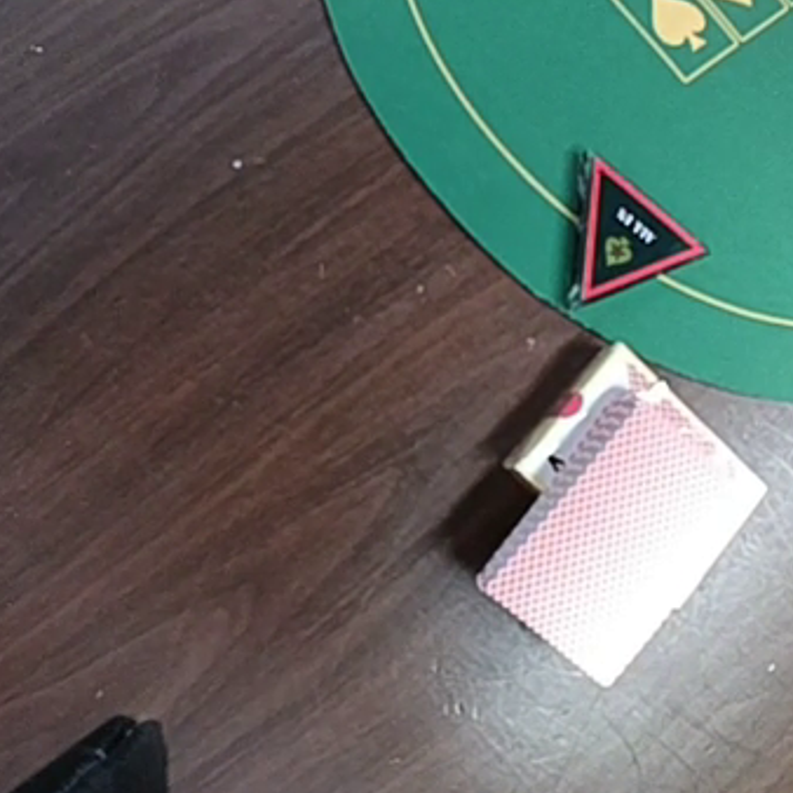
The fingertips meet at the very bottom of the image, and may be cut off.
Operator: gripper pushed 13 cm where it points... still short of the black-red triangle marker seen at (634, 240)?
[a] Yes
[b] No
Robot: [a] Yes
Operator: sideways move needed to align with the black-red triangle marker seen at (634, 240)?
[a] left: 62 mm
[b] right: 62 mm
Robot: [b] right: 62 mm
